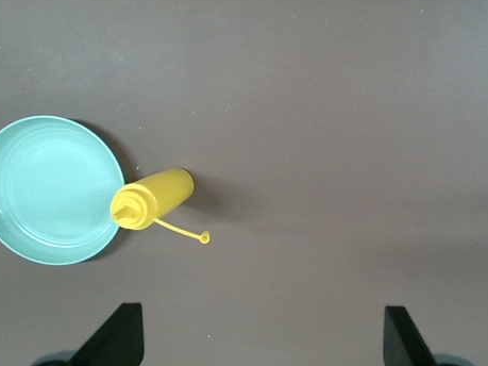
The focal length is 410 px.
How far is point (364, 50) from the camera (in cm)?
51.5
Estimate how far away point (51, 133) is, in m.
0.533
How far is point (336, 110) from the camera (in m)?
0.526
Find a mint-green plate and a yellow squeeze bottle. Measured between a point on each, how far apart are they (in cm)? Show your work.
Mint-green plate: at (49, 176), depth ≈ 54.5 cm
Yellow squeeze bottle: at (144, 200), depth ≈ 39.6 cm
Offset across the image ≈ 18.3 cm
Depth offset = 54.5 - 39.6 = 14.9 cm
Distance = √(offset across the image² + depth offset²) = √(18.3² + 14.9²) = 23.6 cm
